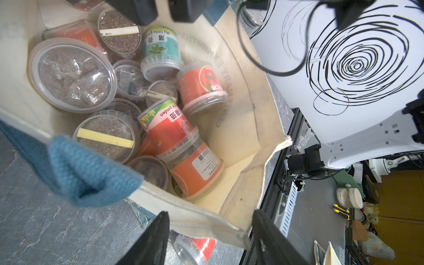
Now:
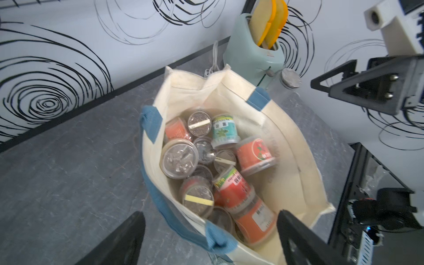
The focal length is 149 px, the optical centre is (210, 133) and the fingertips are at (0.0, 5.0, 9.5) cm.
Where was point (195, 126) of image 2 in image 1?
[112, 34]
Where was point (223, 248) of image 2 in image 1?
[100, 191]
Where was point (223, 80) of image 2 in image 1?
out of view
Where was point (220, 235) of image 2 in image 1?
[93, 166]
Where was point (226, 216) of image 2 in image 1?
[160, 168]
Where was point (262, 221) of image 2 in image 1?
[204, 168]
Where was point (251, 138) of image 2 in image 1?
[199, 64]
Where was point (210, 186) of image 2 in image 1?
[133, 124]
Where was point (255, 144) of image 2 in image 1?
[203, 72]
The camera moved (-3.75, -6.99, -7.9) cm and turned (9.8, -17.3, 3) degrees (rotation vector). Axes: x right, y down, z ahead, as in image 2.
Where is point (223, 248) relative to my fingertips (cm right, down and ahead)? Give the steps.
Match in image 1: (100, 191)
Lens distortion: small
Without the rotation = (100, 191) rotated by (-9.8, 17.3, -3) degrees = (156, 215)
Shift in x = 156 - 223 = -67 px
Pixels from centre = 156 - 210 = -54 px
Depth = (focal length · move right - pixels from centre · move ahead) / shift = (149 · (-3.75) - (-54) · (-7.9)) / (-67) = (-558.75 - 426.6) / (-67) = -985.35 / (-67) = 14.7 cm
Right of the camera ≈ 1.3 cm
Down from the camera ≈ 10.6 cm
From the fingertips = (right, down, depth) - fingertips = (1.3, 10.6, 14.7) - (0.0, 5.0, 9.5) = (1.3, 5.6, 5.2) cm
Would closing now pinch that exact spot? no
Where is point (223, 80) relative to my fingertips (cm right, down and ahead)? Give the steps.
Match in image 1: out of view, so can't triangulate
Depth ≈ 28.3 cm
Right of the camera ≈ 2.4 cm
Down from the camera ≈ -9.6 cm
From the fingertips = (right, down, depth) - fingertips = (2.4, -9.6, 28.3) - (0.0, 5.0, 9.5) = (2.4, -14.6, 18.8) cm
Would closing now pinch that exact spot? no
